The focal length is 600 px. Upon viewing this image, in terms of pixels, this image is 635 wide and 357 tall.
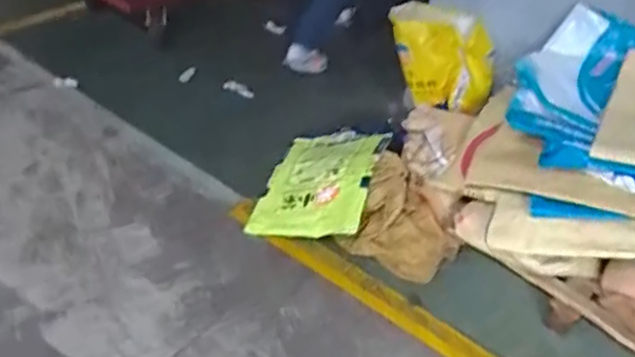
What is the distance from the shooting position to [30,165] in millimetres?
1756

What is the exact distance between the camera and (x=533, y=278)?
1678 mm

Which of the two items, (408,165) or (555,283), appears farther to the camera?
(408,165)

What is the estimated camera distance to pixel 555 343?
5.349 feet

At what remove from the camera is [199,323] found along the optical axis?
5.020 ft

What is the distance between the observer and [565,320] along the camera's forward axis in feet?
5.360

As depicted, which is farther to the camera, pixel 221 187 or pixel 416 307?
pixel 221 187

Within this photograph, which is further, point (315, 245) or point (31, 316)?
point (315, 245)

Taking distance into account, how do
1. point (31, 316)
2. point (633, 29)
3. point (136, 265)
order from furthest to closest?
point (633, 29) > point (136, 265) > point (31, 316)

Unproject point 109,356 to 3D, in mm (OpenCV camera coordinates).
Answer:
(-498, 425, 1430)

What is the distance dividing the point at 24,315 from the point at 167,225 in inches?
17.84

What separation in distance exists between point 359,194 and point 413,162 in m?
0.249

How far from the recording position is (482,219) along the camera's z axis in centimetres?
167.1

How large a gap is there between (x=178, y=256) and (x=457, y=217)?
0.810m

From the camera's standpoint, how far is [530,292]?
1.694m

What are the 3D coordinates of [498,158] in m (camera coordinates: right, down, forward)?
(0.501, -0.056, 1.657)

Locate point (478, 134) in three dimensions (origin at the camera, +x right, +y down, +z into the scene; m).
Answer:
(0.487, -0.134, 1.809)

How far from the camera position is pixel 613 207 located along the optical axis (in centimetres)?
146.0

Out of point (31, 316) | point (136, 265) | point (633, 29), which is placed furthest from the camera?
point (633, 29)

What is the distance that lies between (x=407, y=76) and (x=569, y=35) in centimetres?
52.3

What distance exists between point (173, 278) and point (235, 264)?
17.5 centimetres

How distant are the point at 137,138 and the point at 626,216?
1461mm

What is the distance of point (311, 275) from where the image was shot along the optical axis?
5.570ft
